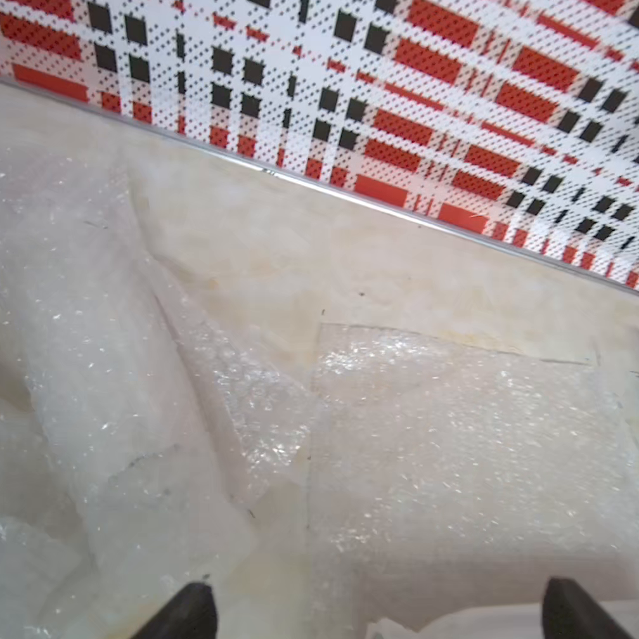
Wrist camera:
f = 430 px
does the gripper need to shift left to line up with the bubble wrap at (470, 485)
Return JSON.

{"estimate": false}

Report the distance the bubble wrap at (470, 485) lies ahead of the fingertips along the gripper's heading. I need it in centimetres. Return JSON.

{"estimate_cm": 19.6}

